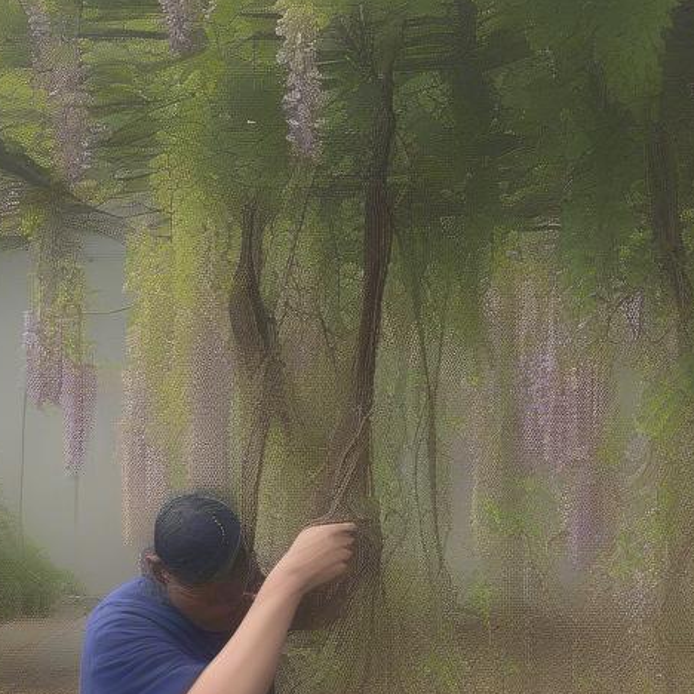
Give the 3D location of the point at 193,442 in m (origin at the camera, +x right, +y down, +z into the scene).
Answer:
(-0.36, 0.23, 3.06)

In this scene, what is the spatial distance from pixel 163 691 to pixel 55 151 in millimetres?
1183

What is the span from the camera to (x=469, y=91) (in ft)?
8.93

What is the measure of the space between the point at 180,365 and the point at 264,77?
79 cm

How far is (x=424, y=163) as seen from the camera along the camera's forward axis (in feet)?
9.09

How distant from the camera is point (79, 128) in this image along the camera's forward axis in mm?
2620

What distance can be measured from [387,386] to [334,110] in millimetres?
612

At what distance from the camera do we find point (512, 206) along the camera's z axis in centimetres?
296

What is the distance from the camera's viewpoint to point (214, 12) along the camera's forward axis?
249cm

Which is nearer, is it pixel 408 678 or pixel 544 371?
pixel 408 678

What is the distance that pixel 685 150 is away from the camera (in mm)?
2753

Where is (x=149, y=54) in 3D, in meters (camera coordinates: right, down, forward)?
(-0.47, -0.70, 3.04)

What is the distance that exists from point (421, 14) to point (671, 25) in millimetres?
563

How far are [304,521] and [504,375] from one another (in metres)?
0.69

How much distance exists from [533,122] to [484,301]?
61 centimetres

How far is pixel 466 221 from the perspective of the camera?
282cm

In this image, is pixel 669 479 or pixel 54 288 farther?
pixel 54 288

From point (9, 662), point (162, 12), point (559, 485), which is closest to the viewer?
point (162, 12)

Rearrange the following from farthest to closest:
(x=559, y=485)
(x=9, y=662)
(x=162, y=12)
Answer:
(x=9, y=662) → (x=559, y=485) → (x=162, y=12)

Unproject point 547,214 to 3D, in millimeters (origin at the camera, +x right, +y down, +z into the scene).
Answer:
(514, -340, 3146)

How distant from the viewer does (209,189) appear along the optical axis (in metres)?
2.66

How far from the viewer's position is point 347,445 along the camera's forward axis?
8.61ft

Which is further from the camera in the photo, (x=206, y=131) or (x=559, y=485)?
(x=559, y=485)
